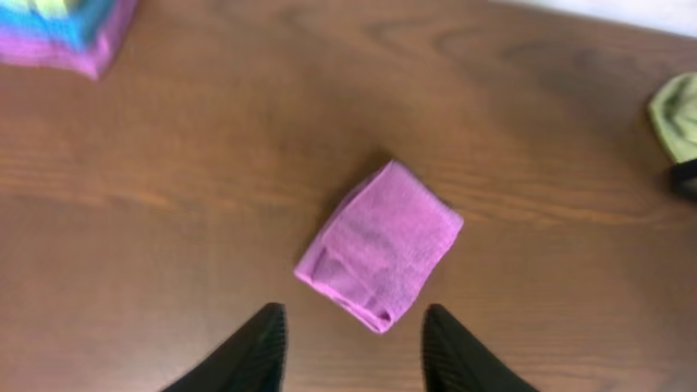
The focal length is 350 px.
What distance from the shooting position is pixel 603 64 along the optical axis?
55.0 centimetres

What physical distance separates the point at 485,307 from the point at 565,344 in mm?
107

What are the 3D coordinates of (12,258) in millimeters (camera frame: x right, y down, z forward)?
(-290, 53, 300)

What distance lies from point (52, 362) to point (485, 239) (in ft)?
1.405

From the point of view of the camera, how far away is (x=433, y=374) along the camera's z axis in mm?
83

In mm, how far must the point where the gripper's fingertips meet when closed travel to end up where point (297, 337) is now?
264

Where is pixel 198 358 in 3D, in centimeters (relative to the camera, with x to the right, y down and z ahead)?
(-13.5, 14.4, 31.1)

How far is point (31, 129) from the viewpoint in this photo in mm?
333

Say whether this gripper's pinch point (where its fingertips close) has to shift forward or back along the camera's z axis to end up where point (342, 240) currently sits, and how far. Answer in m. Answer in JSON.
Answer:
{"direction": "forward", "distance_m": 0.237}

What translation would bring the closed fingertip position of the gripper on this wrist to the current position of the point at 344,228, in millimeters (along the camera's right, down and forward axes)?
(-5, -4, 239)

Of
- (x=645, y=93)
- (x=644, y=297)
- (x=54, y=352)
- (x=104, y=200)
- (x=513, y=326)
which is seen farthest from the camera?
(x=645, y=93)

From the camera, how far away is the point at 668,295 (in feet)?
1.473

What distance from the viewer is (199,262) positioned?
333 mm

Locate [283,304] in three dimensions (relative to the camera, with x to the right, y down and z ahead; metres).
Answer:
(-0.065, 0.104, 0.340)

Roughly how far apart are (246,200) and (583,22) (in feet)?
1.965

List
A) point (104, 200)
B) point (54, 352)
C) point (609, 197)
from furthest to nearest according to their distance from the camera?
point (609, 197) > point (104, 200) > point (54, 352)

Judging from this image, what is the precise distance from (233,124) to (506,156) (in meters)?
0.336

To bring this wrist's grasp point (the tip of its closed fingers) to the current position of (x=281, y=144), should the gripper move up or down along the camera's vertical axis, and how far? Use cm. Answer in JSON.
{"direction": "up", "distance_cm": 9.1}

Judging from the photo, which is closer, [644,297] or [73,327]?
[73,327]

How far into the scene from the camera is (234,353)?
66 mm

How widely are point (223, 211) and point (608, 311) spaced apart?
1.506 ft

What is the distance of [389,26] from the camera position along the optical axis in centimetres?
47.1

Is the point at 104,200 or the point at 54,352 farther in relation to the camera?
the point at 104,200

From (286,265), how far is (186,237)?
0.324 feet

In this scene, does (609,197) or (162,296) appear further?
(609,197)

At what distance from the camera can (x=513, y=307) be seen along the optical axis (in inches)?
15.54

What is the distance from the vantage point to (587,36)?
56.1cm
